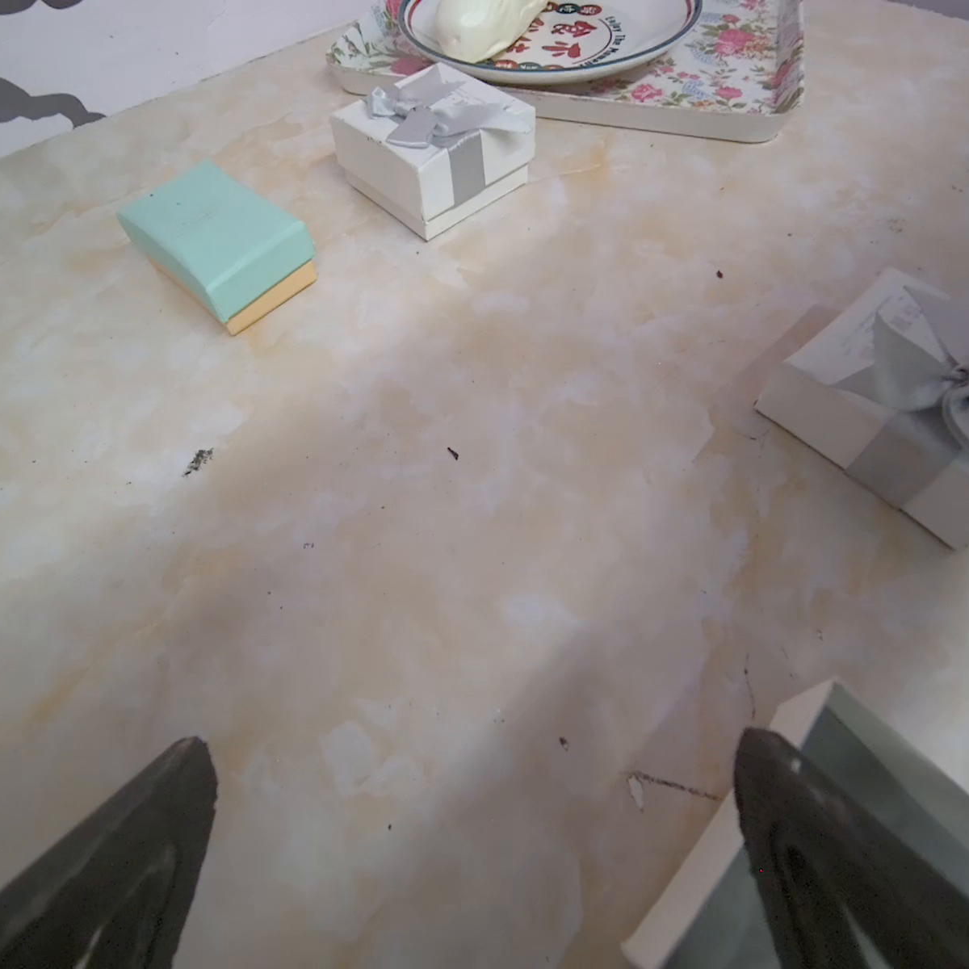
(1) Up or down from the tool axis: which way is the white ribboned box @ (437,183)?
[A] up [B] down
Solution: A
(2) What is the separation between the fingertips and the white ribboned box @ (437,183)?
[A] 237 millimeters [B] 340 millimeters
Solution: A
